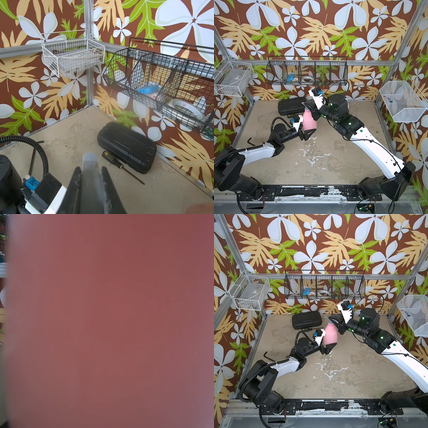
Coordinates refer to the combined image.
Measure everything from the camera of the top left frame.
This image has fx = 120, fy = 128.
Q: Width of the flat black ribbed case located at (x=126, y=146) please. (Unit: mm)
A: 143
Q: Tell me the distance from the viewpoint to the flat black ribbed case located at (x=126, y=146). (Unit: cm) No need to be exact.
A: 53
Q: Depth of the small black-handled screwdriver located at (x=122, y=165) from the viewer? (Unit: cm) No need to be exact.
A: 53
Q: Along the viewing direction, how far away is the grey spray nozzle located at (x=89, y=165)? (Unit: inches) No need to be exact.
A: 4
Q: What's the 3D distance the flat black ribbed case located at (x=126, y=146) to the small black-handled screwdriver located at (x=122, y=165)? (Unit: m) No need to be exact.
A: 0.08
